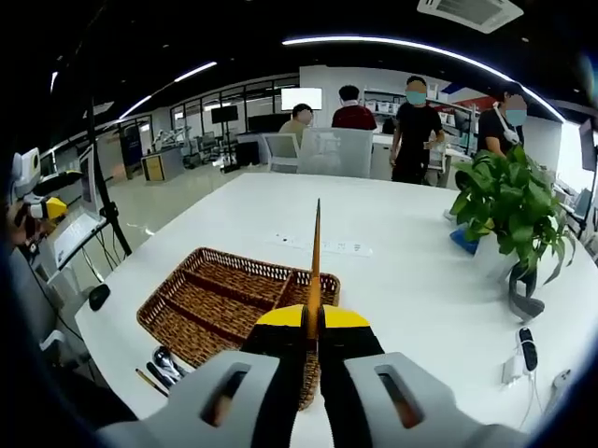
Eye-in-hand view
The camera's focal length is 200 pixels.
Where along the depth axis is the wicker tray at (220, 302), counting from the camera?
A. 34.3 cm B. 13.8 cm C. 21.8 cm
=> A. 34.3 cm
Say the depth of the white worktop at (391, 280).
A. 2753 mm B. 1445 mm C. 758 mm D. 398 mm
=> D. 398 mm
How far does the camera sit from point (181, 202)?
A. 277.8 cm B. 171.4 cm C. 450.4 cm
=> A. 277.8 cm
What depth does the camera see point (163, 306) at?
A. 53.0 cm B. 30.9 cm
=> B. 30.9 cm
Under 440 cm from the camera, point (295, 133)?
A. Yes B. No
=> A. Yes
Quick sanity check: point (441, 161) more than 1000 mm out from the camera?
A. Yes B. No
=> A. Yes
